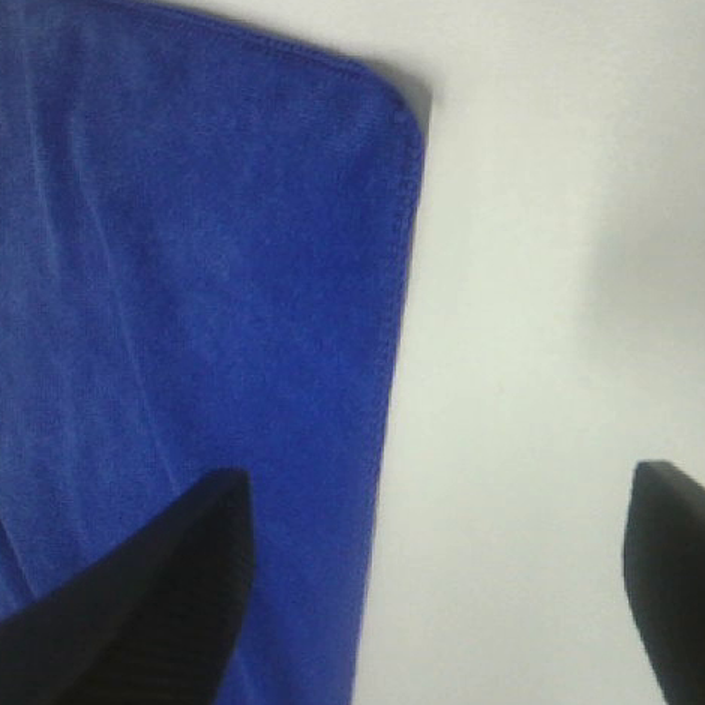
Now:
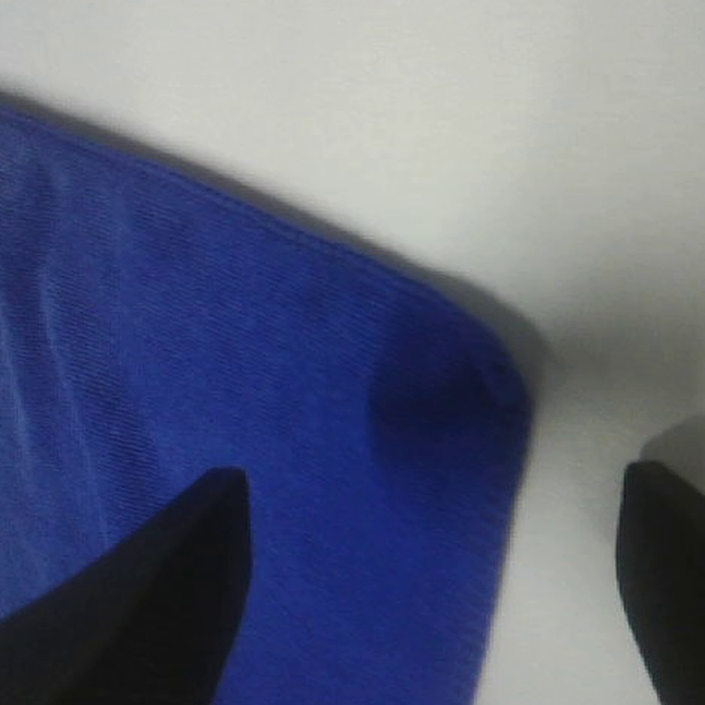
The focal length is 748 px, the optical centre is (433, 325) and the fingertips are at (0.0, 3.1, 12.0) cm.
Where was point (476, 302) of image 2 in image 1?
[387, 73]
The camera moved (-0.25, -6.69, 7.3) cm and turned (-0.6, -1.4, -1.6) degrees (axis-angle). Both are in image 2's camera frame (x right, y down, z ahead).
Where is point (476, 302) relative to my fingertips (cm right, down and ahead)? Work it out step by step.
In image 1: (387, 73)
Lens distortion: small
Without the rotation = (387, 73) rotated by (0.6, 1.4, 1.6) degrees = (412, 64)
Disparity in y = 64 − 302 = -238 px
Pixels from centre = 64 − 325 = -261 px
Depth = (focal length × move down − pixels from centre × move ahead) ÷ disparity = (748 × (-6.69) − (-261) × 7.3) ÷ (-238) = (-5004.12 − (-1905.3)) ÷ (-238) = -3098.82 ÷ (-238) = 13.0 cm
Right of the camera = (x − centre x) × depth ÷ focal length = (476 − 433) × 13.0 ÷ 748 = 0.7 cm
Down from the camera = (y − centre y) × depth ÷ focal length = (302 − 325) × 13.0 ÷ 748 = -0.4 cm
From the fingertips = (right, down, depth) − fingertips = (0.7, -0.4, 13.0) − (0.0, 3.1, 12.0) = (0.7, -3.5, 1.0) cm
Would the fingertips close on that exact spot? no
